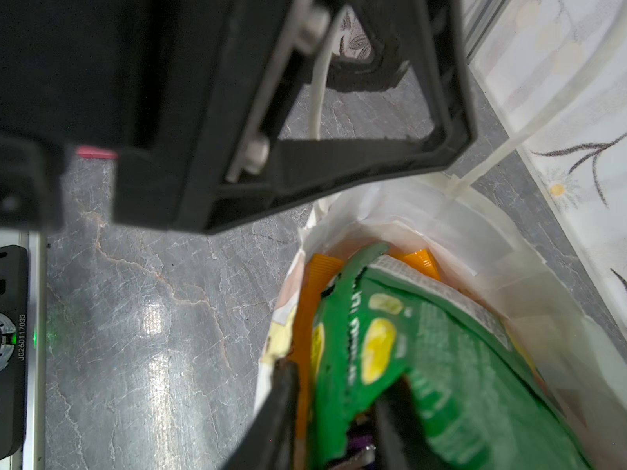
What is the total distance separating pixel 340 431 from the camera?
0.243ft

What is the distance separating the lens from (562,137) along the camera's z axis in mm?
401

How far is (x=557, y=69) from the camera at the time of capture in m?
0.383

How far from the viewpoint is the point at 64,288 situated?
331 mm

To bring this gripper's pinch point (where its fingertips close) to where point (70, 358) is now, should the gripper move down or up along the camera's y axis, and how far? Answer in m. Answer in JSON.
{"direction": "down", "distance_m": 0.076}

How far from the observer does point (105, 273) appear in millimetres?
339

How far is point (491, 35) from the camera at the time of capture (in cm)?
46.7

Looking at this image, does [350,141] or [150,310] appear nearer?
[350,141]

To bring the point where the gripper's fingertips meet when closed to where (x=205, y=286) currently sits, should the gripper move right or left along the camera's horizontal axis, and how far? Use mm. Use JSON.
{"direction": "left", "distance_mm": 137}

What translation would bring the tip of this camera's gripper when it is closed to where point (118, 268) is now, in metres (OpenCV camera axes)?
(-0.240, -0.010, 0.245)

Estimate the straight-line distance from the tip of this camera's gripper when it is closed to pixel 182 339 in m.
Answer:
0.281

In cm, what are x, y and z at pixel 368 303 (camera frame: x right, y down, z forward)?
(2.1, 2.3, 9.8)

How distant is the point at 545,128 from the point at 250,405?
0.594m

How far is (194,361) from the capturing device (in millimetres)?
316

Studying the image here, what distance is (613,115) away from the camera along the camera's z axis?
0.336 meters

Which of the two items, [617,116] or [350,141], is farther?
[617,116]

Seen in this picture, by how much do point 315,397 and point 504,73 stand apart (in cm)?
61.5

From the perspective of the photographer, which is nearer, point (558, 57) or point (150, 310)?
point (150, 310)

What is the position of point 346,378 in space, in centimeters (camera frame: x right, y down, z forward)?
(1.0, 4.1, 8.1)

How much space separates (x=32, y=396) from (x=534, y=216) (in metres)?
0.671

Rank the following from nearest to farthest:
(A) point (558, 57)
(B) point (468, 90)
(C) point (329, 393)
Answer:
(B) point (468, 90)
(C) point (329, 393)
(A) point (558, 57)

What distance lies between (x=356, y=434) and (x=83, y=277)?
0.387 metres

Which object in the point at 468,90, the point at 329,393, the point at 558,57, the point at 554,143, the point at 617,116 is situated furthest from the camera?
the point at 554,143

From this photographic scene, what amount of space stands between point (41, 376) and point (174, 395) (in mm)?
134

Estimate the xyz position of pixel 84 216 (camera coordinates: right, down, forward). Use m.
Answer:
(-0.287, -0.023, 0.357)

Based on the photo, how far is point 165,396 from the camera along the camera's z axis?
11.98 inches

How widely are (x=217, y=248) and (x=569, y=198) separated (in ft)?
1.832
